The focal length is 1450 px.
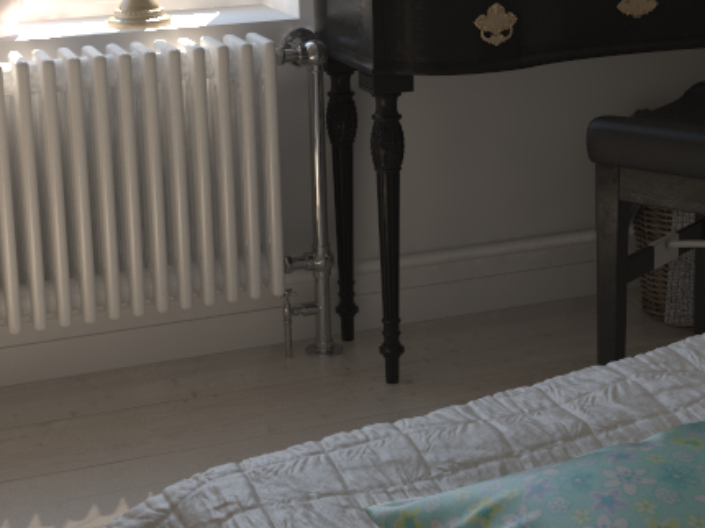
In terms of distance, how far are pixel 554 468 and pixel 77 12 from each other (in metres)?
2.19

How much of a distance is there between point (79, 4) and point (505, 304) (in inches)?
45.6

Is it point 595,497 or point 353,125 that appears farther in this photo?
point 353,125

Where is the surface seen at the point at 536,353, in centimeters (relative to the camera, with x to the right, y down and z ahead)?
(38, 18, 304)

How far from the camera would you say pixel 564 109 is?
10.6 ft

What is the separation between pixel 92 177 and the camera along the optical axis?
286 centimetres

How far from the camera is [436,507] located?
3.73 feet

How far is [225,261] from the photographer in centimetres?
289

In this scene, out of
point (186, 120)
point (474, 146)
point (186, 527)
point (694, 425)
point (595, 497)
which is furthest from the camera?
point (474, 146)

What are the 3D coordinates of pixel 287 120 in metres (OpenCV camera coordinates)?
(-0.14, -0.30, 3.01)

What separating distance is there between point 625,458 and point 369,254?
2079 mm

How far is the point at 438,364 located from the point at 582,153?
64 centimetres

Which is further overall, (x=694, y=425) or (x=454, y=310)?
(x=454, y=310)

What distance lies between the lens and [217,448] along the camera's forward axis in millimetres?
2647

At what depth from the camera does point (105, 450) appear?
2.65 meters

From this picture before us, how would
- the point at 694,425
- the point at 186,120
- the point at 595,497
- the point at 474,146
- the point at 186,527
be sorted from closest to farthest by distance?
the point at 595,497 → the point at 694,425 → the point at 186,527 → the point at 186,120 → the point at 474,146

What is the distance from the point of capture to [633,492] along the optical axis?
1.05 meters

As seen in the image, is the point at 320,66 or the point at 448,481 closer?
the point at 448,481

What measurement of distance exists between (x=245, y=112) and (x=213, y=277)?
13.2 inches

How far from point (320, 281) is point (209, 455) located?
536mm

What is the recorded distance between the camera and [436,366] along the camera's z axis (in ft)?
9.80

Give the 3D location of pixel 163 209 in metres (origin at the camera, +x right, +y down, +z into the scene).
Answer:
(-0.37, -0.11, 2.80)

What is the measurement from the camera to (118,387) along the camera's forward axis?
2926 millimetres
